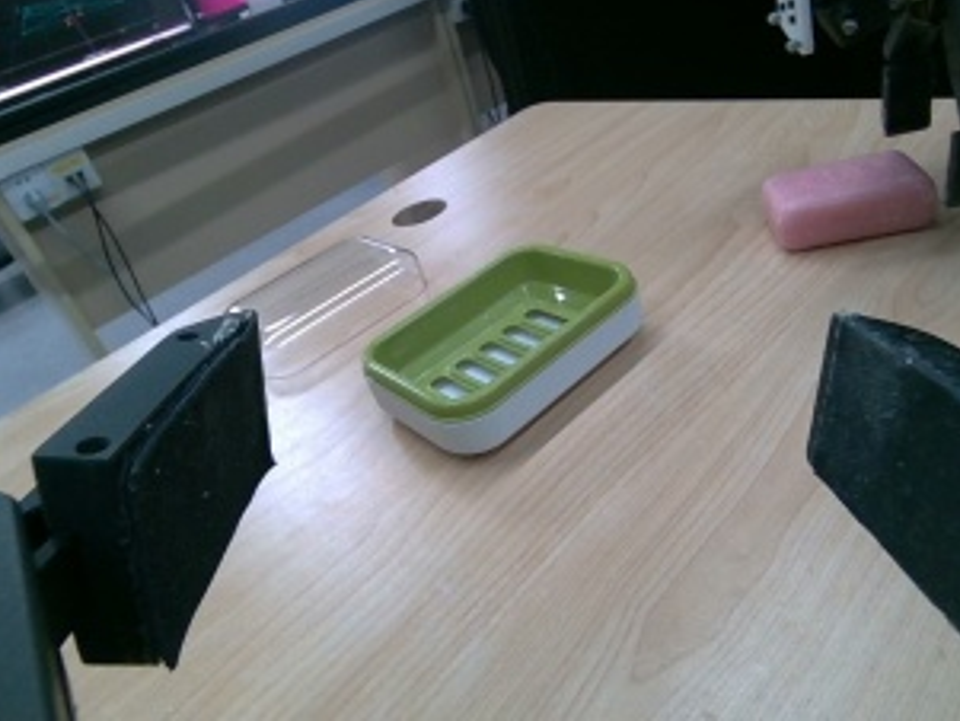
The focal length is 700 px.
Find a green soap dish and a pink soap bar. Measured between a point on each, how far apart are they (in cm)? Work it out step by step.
Green soap dish: at (476, 362), depth ≈ 36.8 cm
Pink soap bar: at (859, 199), depth ≈ 36.1 cm
Gap across the image ≈ 21.8 cm
Depth gap = 36.8 - 36.1 = 0.7 cm
Total distance = √(gap across the image² + depth gap²) = √(21.8² + 0.7²) = 21.8 cm
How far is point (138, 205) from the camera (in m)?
1.51
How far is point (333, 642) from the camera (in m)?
0.26
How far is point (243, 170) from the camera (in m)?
1.61
